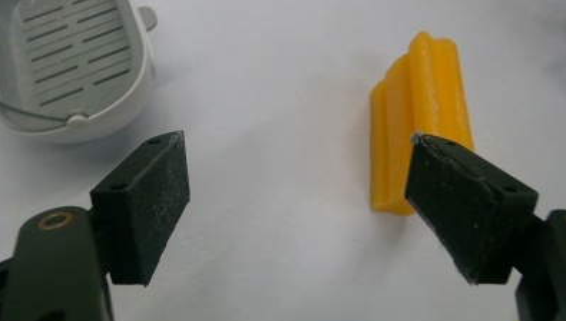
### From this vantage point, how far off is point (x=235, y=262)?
Roughly 0.183 metres.

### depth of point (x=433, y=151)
Point (x=433, y=151) sits about 0.095 metres away.

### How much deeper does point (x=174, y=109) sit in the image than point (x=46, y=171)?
Just about 0.036 metres.

